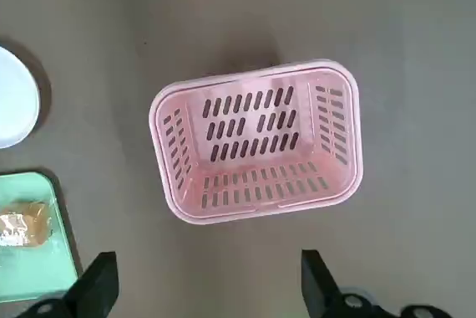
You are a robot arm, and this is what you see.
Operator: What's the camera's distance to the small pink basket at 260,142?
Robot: Close to 0.587 metres.
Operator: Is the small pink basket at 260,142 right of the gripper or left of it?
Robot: Right, that's it.
